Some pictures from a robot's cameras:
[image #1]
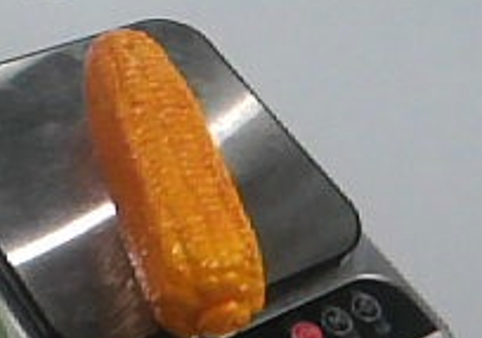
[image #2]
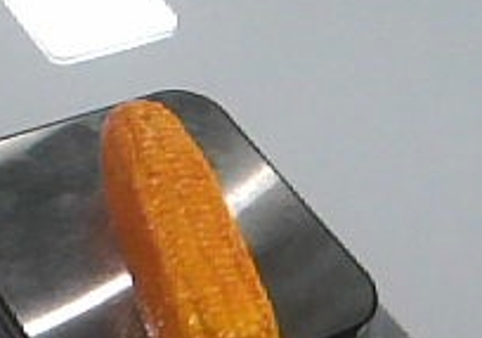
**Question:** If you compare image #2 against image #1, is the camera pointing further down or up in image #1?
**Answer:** down

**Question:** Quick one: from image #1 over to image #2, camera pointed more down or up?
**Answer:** up

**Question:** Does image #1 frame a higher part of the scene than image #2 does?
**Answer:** no

